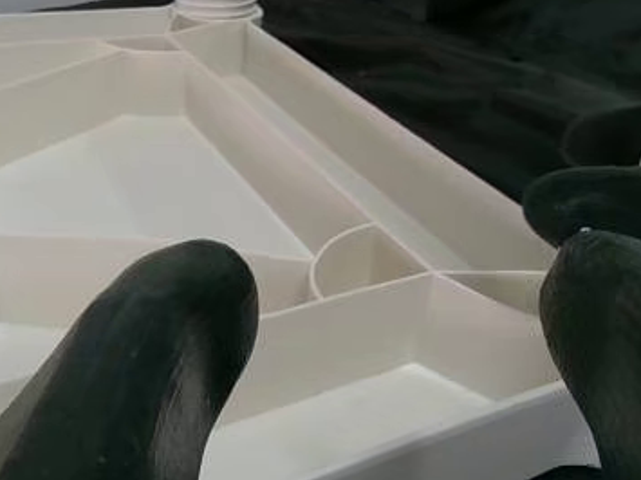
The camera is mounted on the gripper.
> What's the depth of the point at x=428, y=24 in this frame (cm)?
Roughly 54.2 centimeters from the viewpoint.
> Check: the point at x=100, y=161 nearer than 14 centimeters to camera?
No.
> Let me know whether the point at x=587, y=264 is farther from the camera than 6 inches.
No.
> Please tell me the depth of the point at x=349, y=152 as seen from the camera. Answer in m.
Close to 0.317 meters.
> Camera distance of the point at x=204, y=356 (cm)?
8.1 centimeters from the camera.
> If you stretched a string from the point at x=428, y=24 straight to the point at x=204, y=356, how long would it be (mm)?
Around 501 millimeters, point to point.
